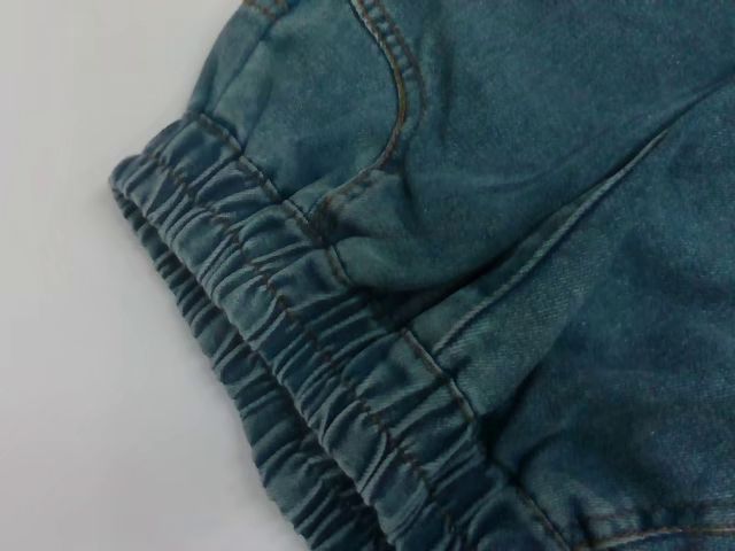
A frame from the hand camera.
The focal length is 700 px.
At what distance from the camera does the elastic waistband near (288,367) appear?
about 239 mm
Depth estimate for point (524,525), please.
about 229 mm
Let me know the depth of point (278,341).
about 241 mm
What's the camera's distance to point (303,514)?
about 235 mm
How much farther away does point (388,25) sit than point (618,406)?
about 41 mm
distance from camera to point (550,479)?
about 232 mm
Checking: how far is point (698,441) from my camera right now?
about 227 mm
